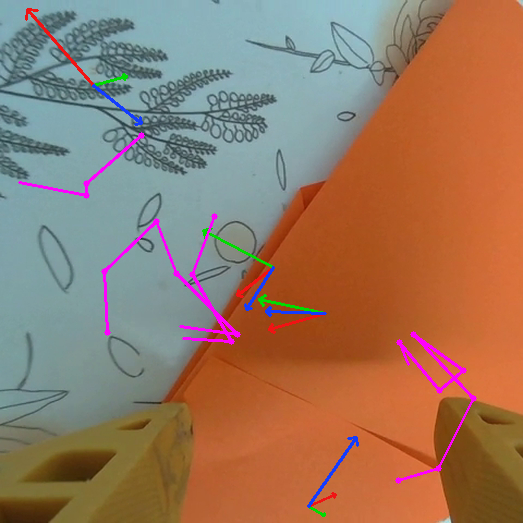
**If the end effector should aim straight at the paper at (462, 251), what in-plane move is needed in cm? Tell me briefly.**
3.8 cm right and 2.7 cm up.

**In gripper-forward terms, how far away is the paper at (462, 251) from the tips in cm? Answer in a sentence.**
The paper at (462, 251) is 3.1 cm ahead.

